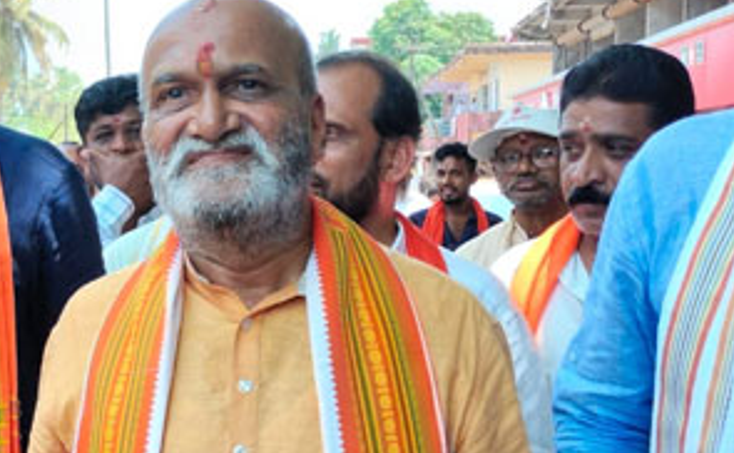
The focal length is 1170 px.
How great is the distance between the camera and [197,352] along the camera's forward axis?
80.8 inches

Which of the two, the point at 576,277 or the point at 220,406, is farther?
the point at 576,277

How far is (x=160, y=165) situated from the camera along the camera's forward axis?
220cm

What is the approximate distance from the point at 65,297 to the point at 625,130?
167 centimetres

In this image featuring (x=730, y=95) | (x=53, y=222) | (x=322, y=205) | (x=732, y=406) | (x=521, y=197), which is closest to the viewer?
(x=732, y=406)

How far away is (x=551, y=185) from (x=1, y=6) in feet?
145

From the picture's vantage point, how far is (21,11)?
4598 cm

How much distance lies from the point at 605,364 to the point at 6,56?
154 feet

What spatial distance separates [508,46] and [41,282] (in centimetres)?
3767

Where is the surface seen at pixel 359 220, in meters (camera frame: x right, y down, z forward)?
(-0.02, -0.02, 3.37)

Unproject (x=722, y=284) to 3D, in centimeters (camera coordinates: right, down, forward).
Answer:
(57, 10, 198)

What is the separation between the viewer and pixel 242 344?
2.05 metres

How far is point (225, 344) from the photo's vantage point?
6.72 ft

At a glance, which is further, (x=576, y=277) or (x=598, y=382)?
(x=576, y=277)

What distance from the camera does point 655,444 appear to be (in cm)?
208

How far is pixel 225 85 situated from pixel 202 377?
21.6 inches

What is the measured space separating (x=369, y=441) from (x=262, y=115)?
25.1 inches

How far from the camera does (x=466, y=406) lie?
2.04 m

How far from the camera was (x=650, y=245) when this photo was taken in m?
2.16

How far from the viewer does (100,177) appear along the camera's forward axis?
5.38 meters

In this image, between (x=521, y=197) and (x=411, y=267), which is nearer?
(x=411, y=267)

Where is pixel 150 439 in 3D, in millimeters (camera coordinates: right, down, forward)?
(-365, 361, 1944)

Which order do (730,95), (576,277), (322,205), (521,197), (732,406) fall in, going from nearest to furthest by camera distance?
(732,406), (322,205), (576,277), (521,197), (730,95)
